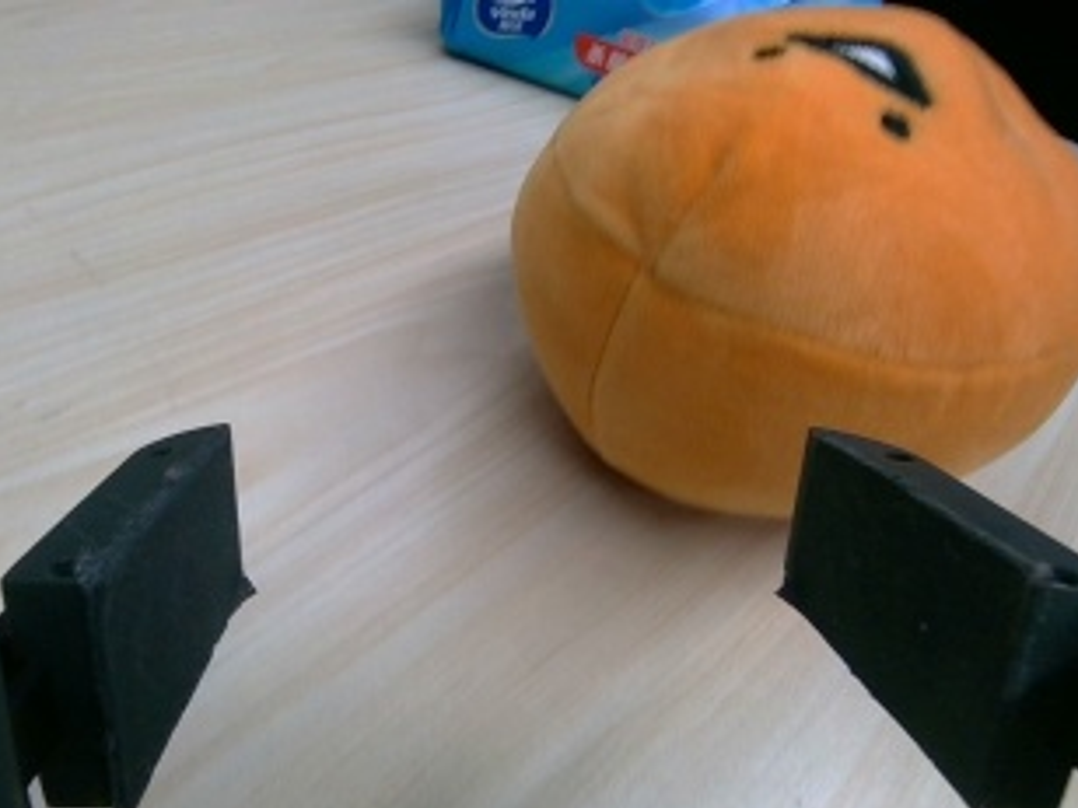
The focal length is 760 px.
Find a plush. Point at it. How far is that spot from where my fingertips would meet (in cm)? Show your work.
Where the fingertips would meet: pixel (512, 471), depth ≈ 11.4 cm
Plush: pixel (827, 264), depth ≈ 12.6 cm
Forward = object depth - fingertip depth = 12.6 - 11.4 = 1.2 cm
Right of the fingertips ≈ 5.3 cm
Down from the fingertips ≈ -3.3 cm
Total distance = sqrt(forward^2 + right^2 + down^2) = sqrt(1.2^2 + 5.3^2 + (-3.3)^2) = 6.4 cm
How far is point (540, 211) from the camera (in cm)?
16.0
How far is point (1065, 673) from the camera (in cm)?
6.4
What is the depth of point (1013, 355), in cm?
13.1
